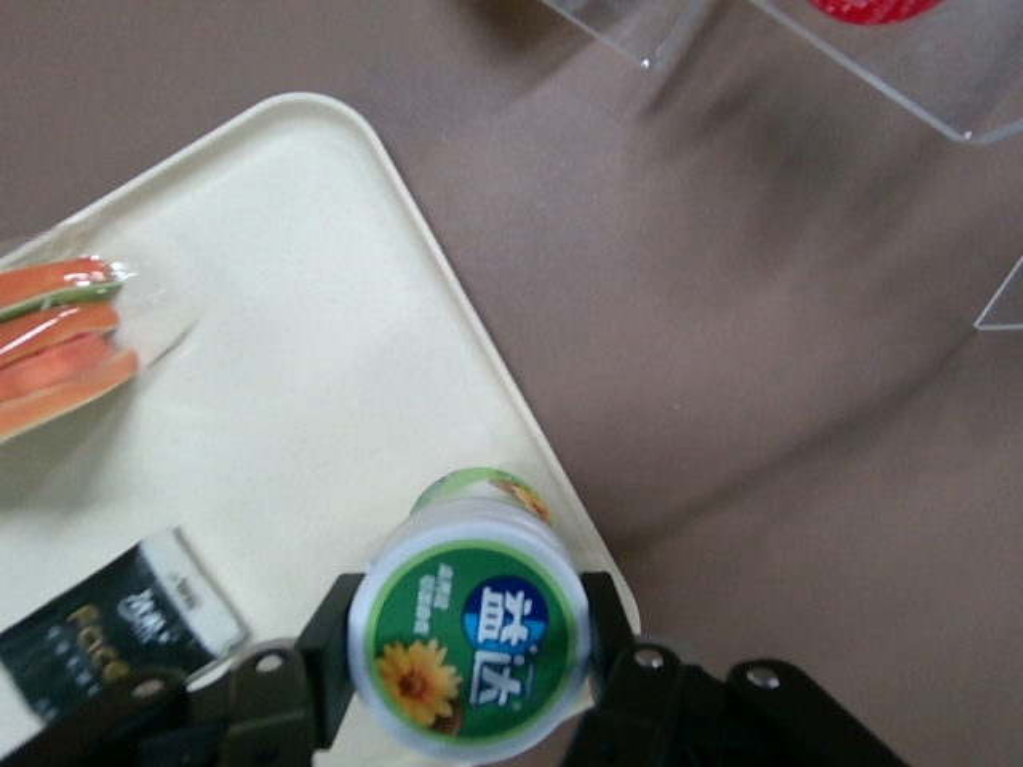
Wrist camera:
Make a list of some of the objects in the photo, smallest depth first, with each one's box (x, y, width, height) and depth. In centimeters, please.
1. dark green packet: [0, 531, 245, 191]; 22.8 cm
2. bagged orange carrot: [0, 236, 195, 207]; 23.2 cm
3. white tray: [0, 94, 638, 547]; 24.8 cm

